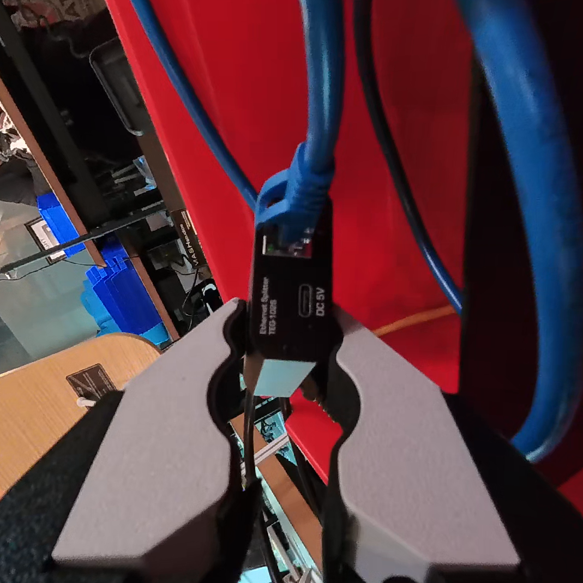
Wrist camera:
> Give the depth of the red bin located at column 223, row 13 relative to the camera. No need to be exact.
About 0.17 m
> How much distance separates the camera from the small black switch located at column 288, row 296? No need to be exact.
About 0.12 m
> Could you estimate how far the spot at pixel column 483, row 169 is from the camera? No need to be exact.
About 0.08 m
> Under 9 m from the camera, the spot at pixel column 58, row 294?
Yes
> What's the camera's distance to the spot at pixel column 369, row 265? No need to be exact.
About 0.25 m
